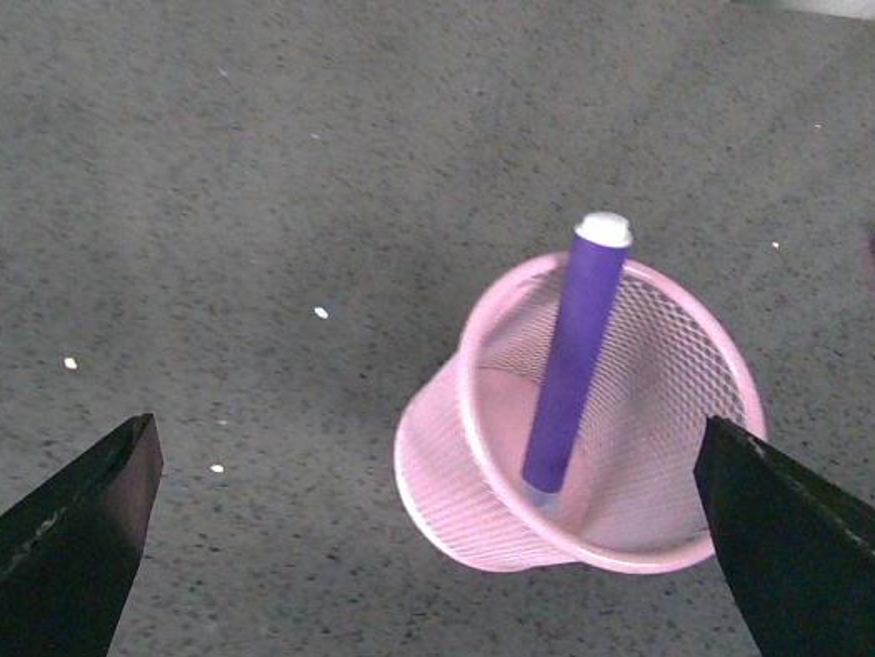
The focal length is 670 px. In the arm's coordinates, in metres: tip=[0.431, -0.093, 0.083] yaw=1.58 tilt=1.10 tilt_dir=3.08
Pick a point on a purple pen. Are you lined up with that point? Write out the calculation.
Purple pen: at (604, 235)
Where the gripper would land if lowered straight down: (309, 599)
Gap right in the picture ≈ 0.059 m
Gap up in the picture ≈ 0.071 m
Picture right, in the arm's axes = (cos(yaw), sin(yaw)) = (cos(1.58), sin(1.58)) = (-0.009, 1.000)
Picture up, in the arm's axes = (-sin(yaw), cos(yaw)) = (-1.000, -0.009)
Move = gap right × picture right + gap up × picture up = 0.059 × (-0.009, 1.000) + 0.071 × (-1.000, -0.009) = (-0.072, 0.058) m
Goal = tip + move = (0.431, -0.093) + (-0.072, 0.058) = (0.359, -0.035) m
Length of the move = √((-0.072)² + 0.058²) = 0.092 m
Lined up (within 0.02 m)? 0.092 ≥ 0.02, so no
